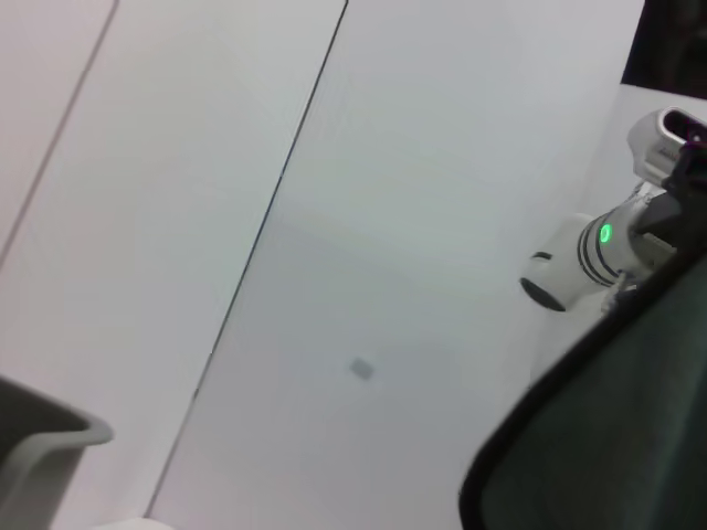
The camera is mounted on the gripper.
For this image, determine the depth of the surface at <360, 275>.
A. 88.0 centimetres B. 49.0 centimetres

A

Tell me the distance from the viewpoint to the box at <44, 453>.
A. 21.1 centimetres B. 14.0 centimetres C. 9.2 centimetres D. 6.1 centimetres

A

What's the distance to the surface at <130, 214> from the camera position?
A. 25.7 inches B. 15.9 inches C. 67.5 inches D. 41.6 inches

A

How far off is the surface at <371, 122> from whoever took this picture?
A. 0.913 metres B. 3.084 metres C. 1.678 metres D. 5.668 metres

A

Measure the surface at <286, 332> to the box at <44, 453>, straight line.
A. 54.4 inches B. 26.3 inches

B

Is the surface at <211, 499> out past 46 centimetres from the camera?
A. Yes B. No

A

